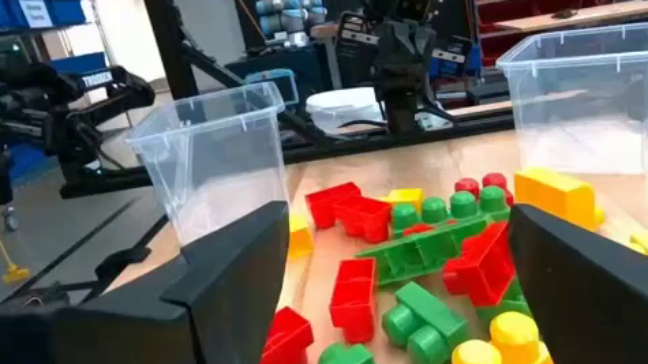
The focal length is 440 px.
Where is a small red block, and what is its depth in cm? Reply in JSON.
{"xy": [352, 301], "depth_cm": 33.6}
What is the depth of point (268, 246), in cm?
8.6
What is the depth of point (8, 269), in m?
2.47
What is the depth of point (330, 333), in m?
0.35
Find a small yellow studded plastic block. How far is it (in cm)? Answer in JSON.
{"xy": [510, 361], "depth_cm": 24.6}
